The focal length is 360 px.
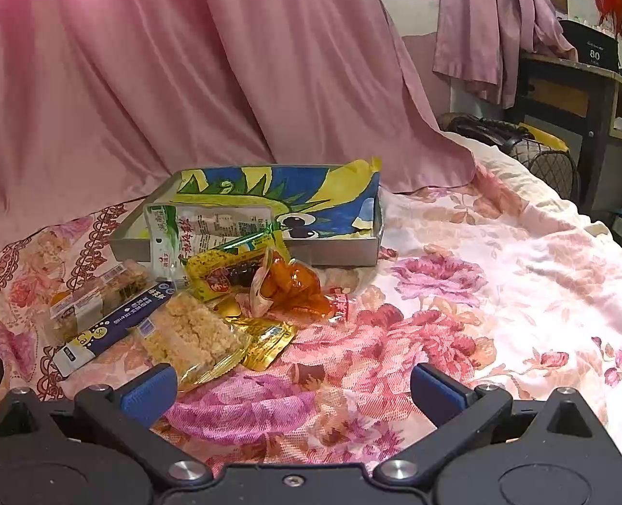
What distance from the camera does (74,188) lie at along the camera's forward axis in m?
0.61

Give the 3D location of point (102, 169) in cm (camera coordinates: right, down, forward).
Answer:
(-43.1, -18.3, 65.1)

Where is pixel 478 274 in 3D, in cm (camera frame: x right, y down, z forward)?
(20.5, 2.4, 40.7)

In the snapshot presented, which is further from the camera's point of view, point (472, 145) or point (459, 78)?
point (459, 78)

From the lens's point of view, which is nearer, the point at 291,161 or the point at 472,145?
the point at 472,145

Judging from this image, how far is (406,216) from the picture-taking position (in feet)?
1.68

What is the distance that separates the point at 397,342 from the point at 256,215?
0.19 meters

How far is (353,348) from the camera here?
316 mm

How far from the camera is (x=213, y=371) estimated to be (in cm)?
28.5

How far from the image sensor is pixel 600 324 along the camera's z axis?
0.31 m

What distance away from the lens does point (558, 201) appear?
459mm

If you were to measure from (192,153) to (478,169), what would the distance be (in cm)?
54.6

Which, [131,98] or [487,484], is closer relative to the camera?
[487,484]

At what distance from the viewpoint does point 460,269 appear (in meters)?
0.41

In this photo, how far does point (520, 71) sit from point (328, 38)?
0.60 m

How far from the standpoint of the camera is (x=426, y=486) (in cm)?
5.3

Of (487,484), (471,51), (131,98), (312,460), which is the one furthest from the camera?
(471,51)

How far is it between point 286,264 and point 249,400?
0.469 ft

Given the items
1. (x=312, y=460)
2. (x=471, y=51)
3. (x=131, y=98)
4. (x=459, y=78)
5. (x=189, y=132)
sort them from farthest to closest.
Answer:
(x=459, y=78) → (x=471, y=51) → (x=189, y=132) → (x=131, y=98) → (x=312, y=460)

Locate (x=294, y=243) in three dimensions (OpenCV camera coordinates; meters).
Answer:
(-0.018, -0.010, 0.403)

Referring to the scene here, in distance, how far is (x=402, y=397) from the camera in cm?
26.4

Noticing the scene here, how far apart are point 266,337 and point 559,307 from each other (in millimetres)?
334

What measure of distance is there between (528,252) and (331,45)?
51.8cm
